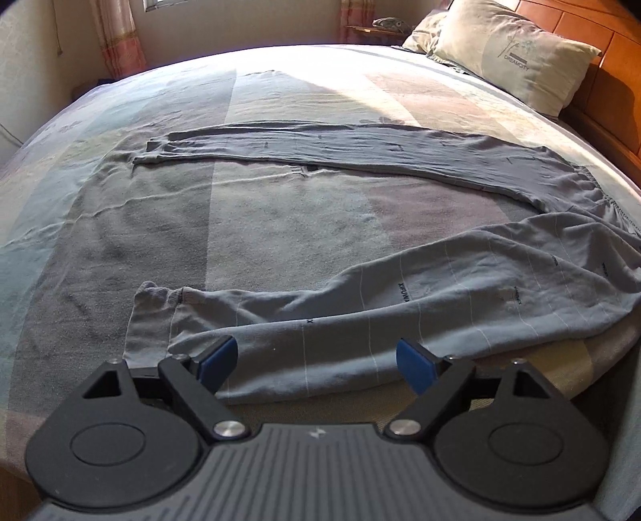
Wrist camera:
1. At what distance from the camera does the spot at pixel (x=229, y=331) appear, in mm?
207
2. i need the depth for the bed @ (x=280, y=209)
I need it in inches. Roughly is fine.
12
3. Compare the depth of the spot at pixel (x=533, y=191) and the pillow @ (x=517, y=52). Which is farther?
pillow @ (x=517, y=52)
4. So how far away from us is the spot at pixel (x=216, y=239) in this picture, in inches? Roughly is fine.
11
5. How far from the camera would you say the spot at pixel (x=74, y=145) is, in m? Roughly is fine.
0.48
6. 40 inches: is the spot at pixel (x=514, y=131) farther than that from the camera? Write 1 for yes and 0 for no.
0
